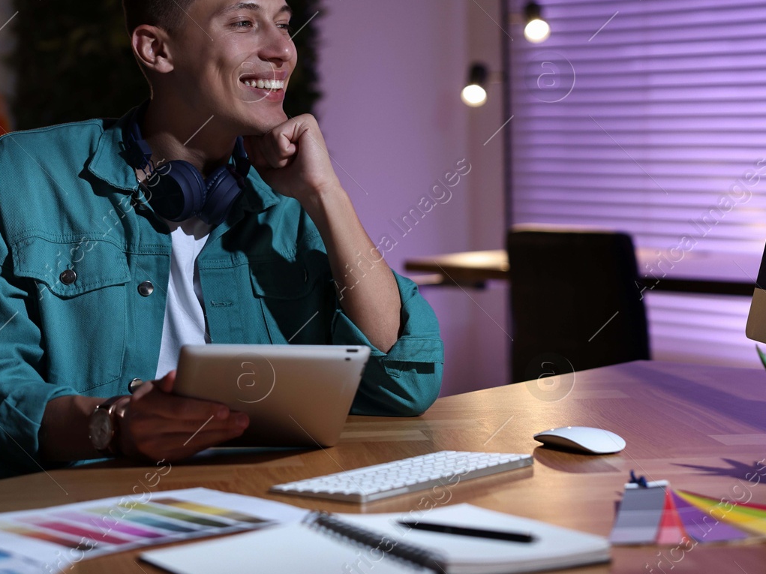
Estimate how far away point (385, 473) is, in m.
1.159
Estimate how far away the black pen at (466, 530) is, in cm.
94.9
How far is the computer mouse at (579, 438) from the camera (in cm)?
130.2
